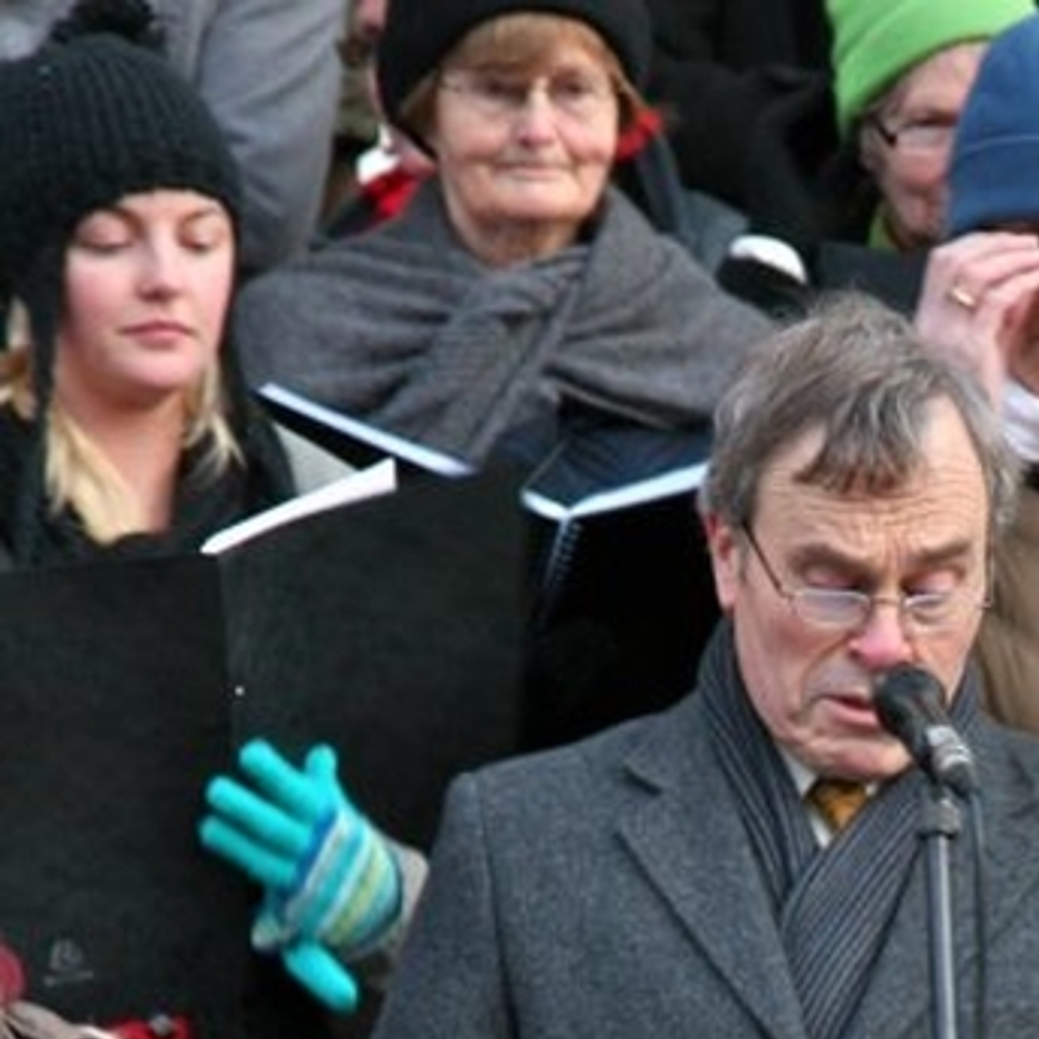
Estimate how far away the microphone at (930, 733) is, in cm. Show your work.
Edge pixels: (893, 669), (962, 801)
Actual size across the view ~ 10.2 cm
Size in the image = sqrt((962 - 893)**2 + (801 - 669)**2) = 149 px
Focal length ~ 11330 px
Depth = focal length * actual size / size in the image = 11330 * 10.2 / 149 = 775.6 cm
